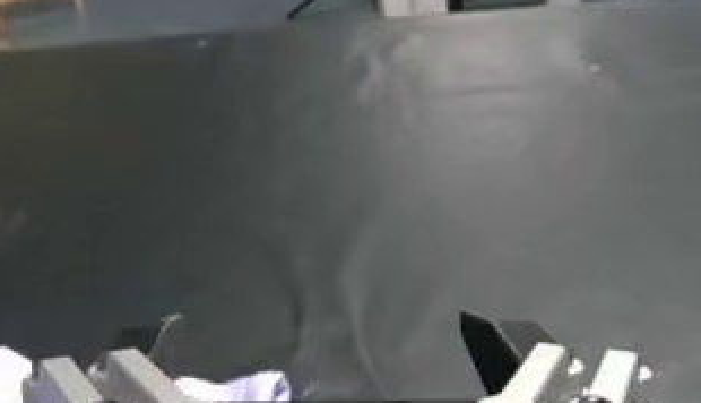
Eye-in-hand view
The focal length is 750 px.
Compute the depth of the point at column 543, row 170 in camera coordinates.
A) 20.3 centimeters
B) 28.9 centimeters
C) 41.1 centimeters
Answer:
C)
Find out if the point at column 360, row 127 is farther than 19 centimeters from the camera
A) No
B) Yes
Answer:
B)
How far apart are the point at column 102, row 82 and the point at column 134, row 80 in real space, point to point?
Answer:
2.5 centimeters
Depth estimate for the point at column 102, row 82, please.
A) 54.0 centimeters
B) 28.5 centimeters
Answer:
A)
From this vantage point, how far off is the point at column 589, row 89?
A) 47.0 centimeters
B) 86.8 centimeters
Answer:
A)
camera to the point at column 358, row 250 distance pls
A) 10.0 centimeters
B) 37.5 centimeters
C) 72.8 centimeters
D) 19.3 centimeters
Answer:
B)
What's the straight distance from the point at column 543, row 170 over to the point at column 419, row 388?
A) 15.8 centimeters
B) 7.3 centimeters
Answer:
A)
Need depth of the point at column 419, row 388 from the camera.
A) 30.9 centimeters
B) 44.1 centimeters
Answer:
A)
